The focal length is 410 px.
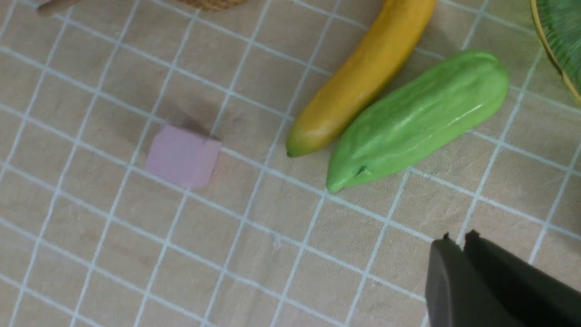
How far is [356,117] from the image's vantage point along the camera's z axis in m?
0.28

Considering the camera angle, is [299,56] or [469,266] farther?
[299,56]

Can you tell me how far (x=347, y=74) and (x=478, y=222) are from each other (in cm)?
14.1

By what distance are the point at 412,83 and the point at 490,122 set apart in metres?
0.07

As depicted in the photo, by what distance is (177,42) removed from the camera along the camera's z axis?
33.2 centimetres

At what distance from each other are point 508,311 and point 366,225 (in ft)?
0.74

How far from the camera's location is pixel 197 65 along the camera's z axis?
0.33 meters

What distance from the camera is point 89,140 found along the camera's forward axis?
1.092 feet

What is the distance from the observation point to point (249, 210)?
1.034 ft

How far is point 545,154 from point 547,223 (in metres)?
0.05

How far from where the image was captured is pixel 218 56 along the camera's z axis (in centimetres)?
32.8

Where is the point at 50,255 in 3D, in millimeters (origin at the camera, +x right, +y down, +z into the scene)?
(-199, 67, 330)

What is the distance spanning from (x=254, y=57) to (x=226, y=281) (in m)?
0.17

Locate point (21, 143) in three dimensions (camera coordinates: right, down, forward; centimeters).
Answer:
(-22.8, -2.2, 33.9)

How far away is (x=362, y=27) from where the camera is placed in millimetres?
317

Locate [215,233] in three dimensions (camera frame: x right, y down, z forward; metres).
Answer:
(-0.064, 0.048, 0.317)

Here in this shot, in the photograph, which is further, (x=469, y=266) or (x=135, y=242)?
(x=135, y=242)

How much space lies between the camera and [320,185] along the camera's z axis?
1.020 feet

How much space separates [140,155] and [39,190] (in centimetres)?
8.9

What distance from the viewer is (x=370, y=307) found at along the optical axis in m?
0.30

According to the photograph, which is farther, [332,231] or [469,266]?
[332,231]
